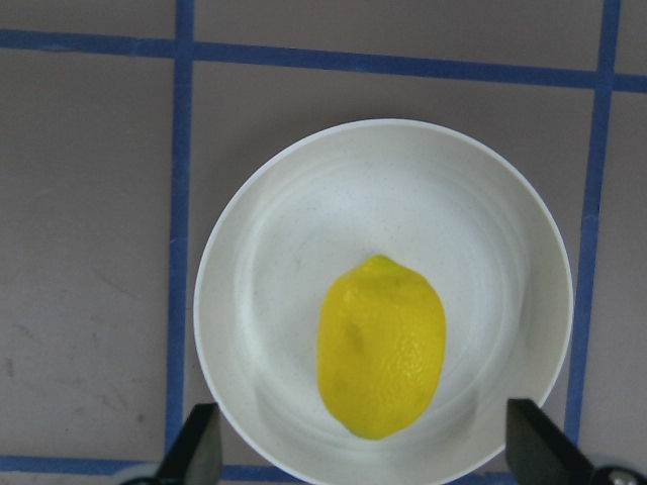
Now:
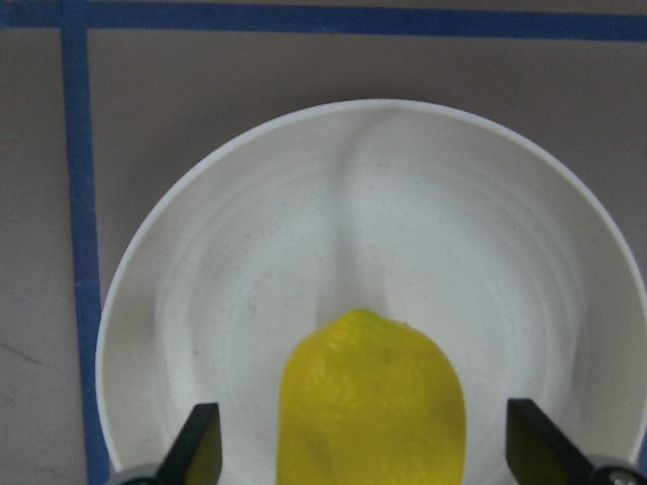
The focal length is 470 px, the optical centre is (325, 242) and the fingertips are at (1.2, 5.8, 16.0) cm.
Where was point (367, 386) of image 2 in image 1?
[386, 298]
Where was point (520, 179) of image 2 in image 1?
[487, 177]
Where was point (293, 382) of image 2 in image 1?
[335, 299]
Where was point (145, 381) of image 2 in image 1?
[221, 310]
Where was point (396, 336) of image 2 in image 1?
[404, 271]
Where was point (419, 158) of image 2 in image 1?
[419, 160]
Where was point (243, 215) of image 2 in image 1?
[295, 195]
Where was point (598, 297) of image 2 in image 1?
[538, 261]
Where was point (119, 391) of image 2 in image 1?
[206, 314]
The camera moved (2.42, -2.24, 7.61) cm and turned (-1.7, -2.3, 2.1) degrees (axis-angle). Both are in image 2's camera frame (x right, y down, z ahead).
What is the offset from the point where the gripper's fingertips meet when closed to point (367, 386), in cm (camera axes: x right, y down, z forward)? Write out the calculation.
Match in image 1: (386, 298)
Lens distortion: small
With the camera's turn undone = (386, 298) rotated by (1.7, 2.3, -2.1) degrees = (407, 282)
Shift in y = 282 - 386 = -104 px
Pixels from centre = 282 - 242 = 40 px
Depth = (focal length × move down - pixels from centre × move ahead) / shift = (470 × (-2.24) - 40 × 7.61) / (-104) = (-1052.8 - 304.4) / (-104) = -1357.2 / (-104) = 13.1 cm
Right of the camera = (x - centre x) × depth / focal length = (367 - 325) × 13.1 / 470 = 1.2 cm
Down from the camera = (y - centre y) × depth / focal length = (386 - 242) × 13.1 / 470 = 4.0 cm
Offset = (right, down, depth) - fingertips = (1.2, 4.0, 13.1) - (1.2, 5.8, 16.0) = (0.0, -1.8, -2.9) cm
Between the fingers? no
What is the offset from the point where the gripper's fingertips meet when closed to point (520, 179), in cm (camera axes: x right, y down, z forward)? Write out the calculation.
Match in image 1: (487, 177)
Lens distortion: small
With the camera's turn undone = (487, 177) rotated by (1.7, 2.3, -2.1) degrees = (506, 155)
Shift in y = 155 - 179 = -24 px
Pixels from centre = 155 - 242 = -87 px
Depth = (focal length × move down - pixels from centre × move ahead) / shift = (470 × (-2.24) - (-87) × 7.61) / (-24) = (-1052.8 - (-662.07)) / (-24) = -390.73 / (-24) = 16.3 cm
Right of the camera = (x - centre x) × depth / focal length = (520 - 325) × 16.3 / 470 = 6.8 cm
Down from the camera = (y - centre y) × depth / focal length = (179 - 242) × 16.3 / 470 = -2.2 cm
Offset = (right, down, depth) - fingertips = (6.8, -2.2, 16.3) - (1.2, 5.8, 16.0) = (5.6, -8.0, 0.3) cm
Between the fingers? no
